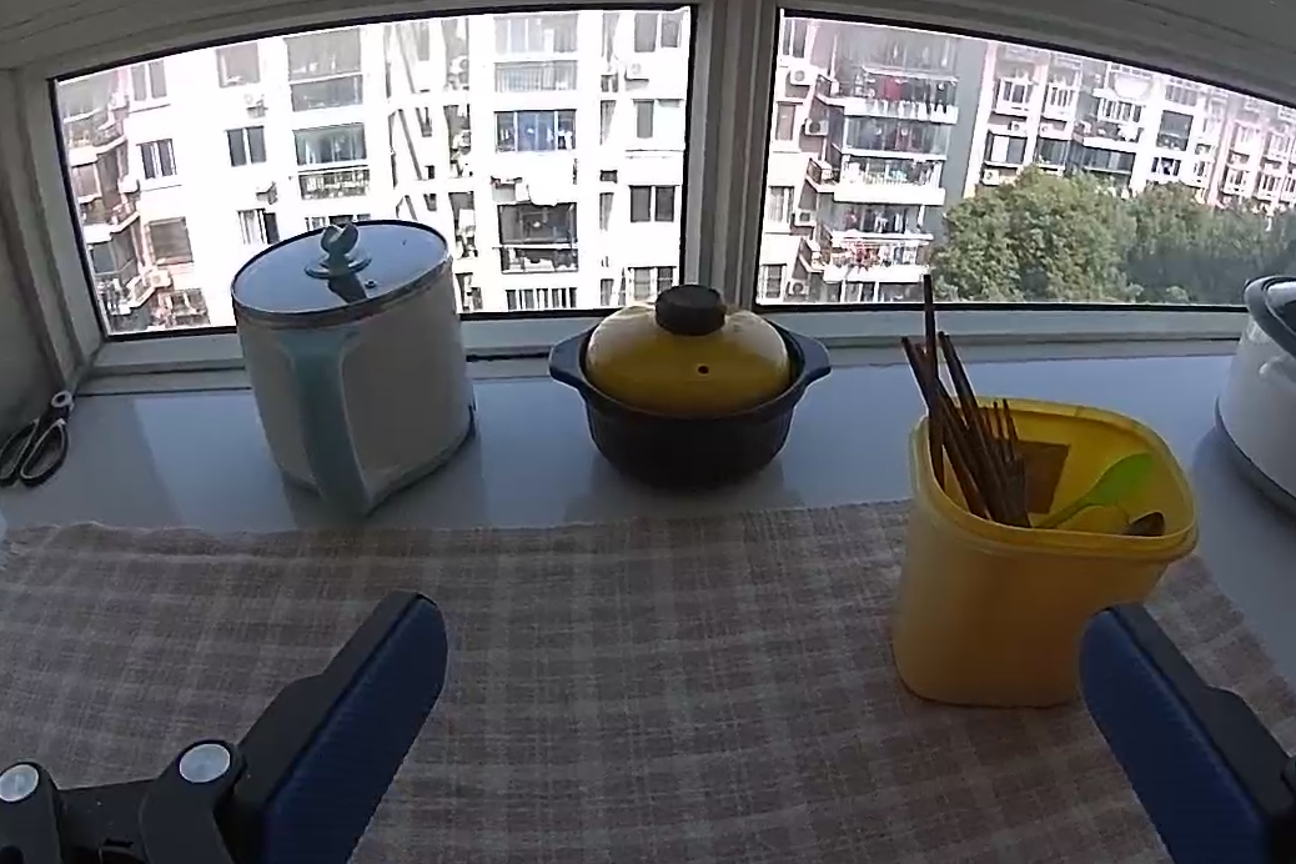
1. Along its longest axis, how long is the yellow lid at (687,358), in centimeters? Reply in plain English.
Lengthwise, the yellow lid at (687,358) comes in at around 14.0 centimeters.
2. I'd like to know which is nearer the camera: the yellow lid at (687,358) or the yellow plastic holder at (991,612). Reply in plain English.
Of the two, the yellow lid at (687,358) and the yellow plastic holder at (991,612), the one nearest the camera is the yellow plastic holder.
